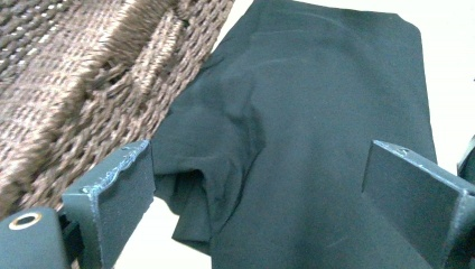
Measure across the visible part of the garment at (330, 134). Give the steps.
Real size ~ 21.2 cm
Edges: (156, 134), (431, 134)
Size in the image = 431 - 156 = 275 px
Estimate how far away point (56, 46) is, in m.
0.340
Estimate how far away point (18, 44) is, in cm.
32.1
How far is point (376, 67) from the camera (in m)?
0.204
